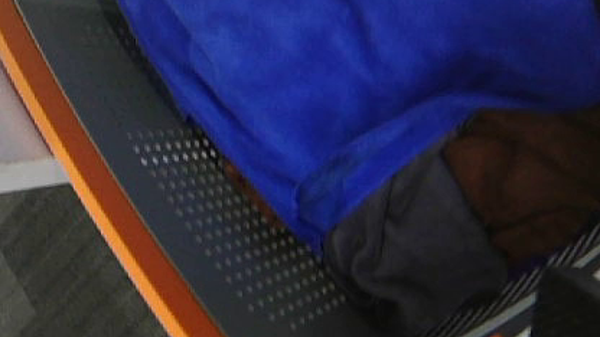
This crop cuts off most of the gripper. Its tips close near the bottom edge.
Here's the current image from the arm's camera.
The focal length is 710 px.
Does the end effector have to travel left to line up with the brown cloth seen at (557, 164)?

No

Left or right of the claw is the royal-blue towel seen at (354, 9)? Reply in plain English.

In the photo, the royal-blue towel seen at (354, 9) is found to the right of the gripper.

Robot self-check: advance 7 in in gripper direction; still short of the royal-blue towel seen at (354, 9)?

Yes

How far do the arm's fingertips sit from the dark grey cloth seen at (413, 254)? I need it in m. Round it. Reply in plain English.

Right now, the dark grey cloth seen at (413, 254) is 0.29 m from the gripper tips.

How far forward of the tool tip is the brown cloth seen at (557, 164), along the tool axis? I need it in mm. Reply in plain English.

In the pointing direction, the distance still to close between the jaws and the brown cloth seen at (557, 164) is 243 mm.

